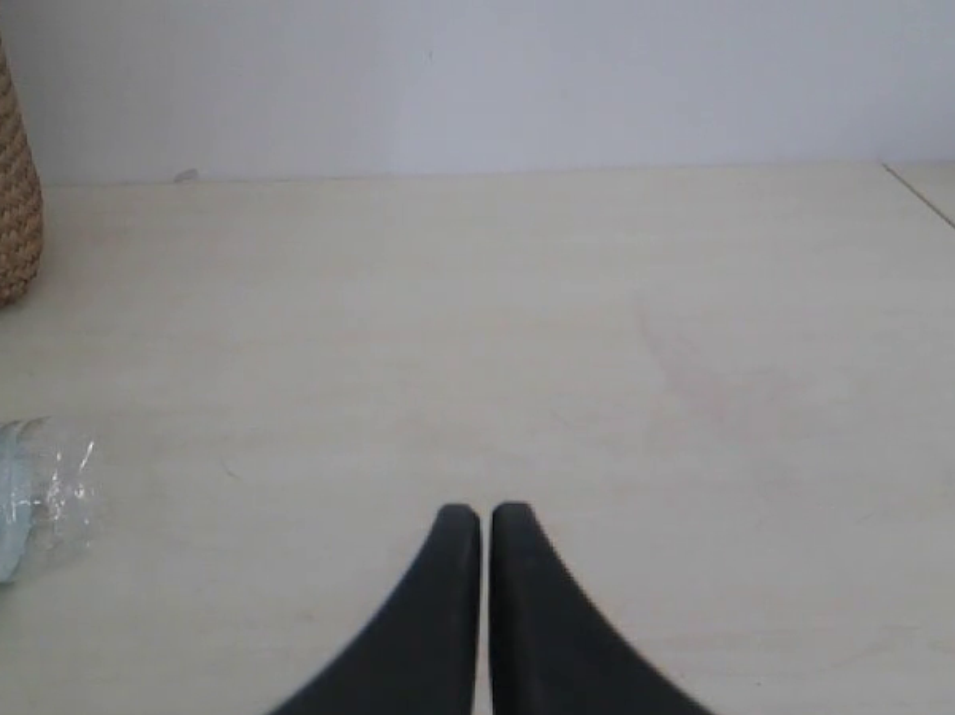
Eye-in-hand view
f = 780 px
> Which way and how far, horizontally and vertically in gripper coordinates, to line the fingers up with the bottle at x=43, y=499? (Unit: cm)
left by 20.2, down by 11.8
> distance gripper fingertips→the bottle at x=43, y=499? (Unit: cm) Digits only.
31.8
